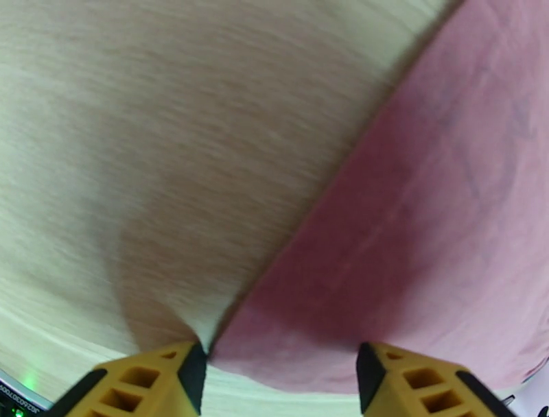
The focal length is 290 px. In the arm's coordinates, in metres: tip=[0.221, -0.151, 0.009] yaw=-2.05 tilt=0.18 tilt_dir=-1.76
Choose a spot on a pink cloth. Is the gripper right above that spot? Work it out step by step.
Pink cloth: at (420, 254)
Going straight down, the gripper lands at: (282, 347)
Error right in the picture ≈ 0.045 m
Error up in the picture ≈ 0.036 m
Picture right, in the arm's axes = (cos(yaw), sin(yaw)) = (cos(-2.05), sin(-2.05)) = (-0.461, -0.887)
Picture up, in the arm's axes = (-sin(yaw), cos(yaw)) = (0.887, -0.461)
Move = error right × picture right + error up × picture up = 0.045 × (-0.461, -0.887) + 0.036 × (0.887, -0.461) = (0.011, -0.057) m
New position = tip + move = (0.221, -0.151) + (0.011, -0.057) = (0.232, -0.208) m
Distance to move = √(0.011² + (-0.057)²) = 0.058 m
Lined up (within 0.02 m)? 0.058 ≥ 0.02, so no
